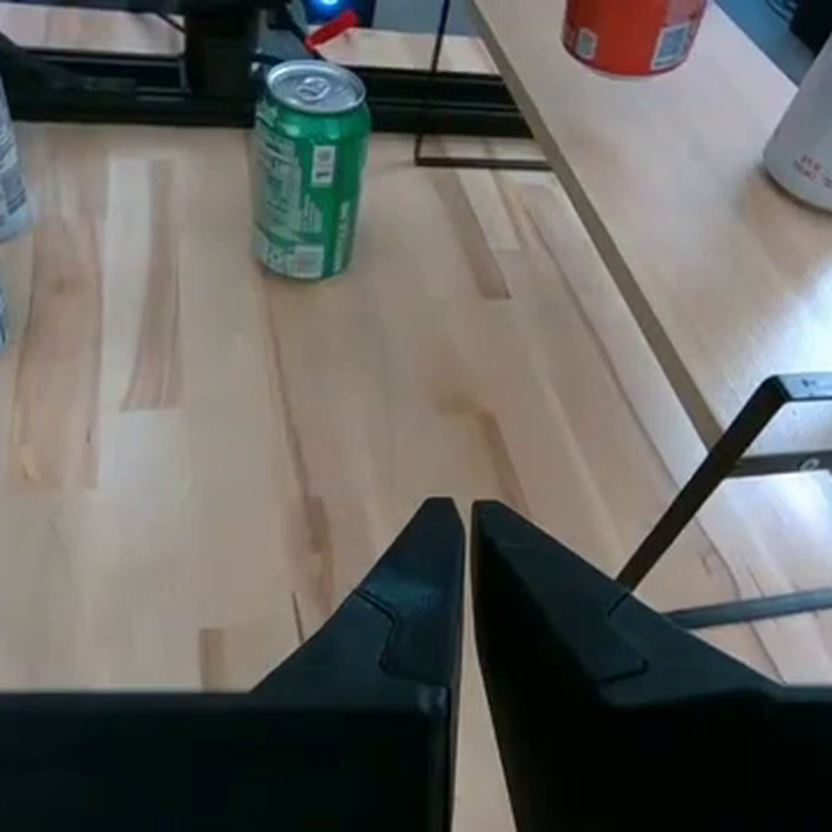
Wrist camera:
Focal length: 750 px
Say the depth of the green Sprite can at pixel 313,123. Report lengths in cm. Around 40.1 cm.
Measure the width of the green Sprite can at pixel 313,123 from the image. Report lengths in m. Looks like 0.059 m.
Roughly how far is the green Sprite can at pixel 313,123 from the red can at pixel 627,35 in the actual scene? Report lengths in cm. Close to 16.4 cm.
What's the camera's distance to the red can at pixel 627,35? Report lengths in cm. I'd estimate 34.6 cm.
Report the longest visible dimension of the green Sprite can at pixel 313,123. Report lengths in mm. It comes to about 125 mm.
